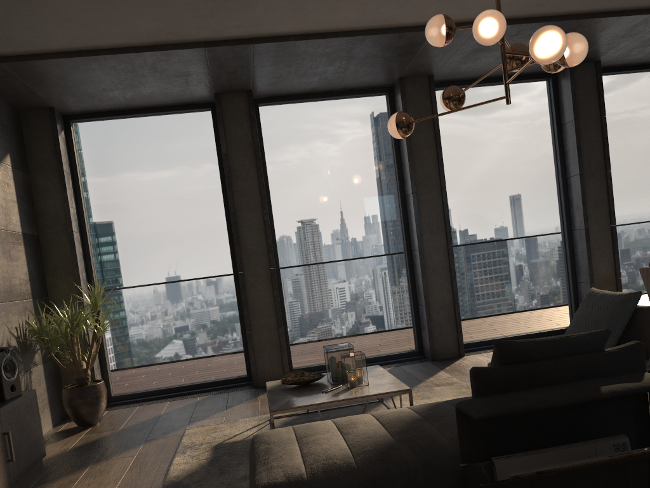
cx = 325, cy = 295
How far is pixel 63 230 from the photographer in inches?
216

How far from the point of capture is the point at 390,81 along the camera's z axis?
5944 millimetres

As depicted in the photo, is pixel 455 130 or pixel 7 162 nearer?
pixel 7 162

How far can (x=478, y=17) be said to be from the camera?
3.21 m

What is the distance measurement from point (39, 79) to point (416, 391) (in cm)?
409

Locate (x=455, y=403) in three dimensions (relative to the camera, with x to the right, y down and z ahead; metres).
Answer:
(0.70, 0.58, 3.00)

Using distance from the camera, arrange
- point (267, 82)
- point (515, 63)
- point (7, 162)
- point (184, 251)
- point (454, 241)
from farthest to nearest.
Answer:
point (454, 241) → point (184, 251) → point (267, 82) → point (7, 162) → point (515, 63)

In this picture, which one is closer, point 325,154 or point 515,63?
point 515,63

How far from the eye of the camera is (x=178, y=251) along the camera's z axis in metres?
5.92

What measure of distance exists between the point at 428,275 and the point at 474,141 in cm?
164

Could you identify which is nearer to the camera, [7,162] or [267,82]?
[7,162]

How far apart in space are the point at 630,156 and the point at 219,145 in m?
4.72

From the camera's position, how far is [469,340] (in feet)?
21.0

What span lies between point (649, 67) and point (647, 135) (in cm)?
77

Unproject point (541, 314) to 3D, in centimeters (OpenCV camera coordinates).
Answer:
(251, 22, 650)

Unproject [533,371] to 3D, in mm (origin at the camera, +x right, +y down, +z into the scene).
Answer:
(865, 315, 2326)

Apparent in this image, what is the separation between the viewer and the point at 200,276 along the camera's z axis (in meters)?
5.96

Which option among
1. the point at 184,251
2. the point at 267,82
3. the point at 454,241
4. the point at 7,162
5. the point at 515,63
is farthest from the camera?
the point at 454,241

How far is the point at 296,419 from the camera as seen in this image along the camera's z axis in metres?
4.36

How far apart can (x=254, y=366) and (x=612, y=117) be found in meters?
4.99

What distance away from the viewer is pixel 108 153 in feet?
19.0

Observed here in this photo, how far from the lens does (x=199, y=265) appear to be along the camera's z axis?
234 inches

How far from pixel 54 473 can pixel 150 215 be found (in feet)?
9.43
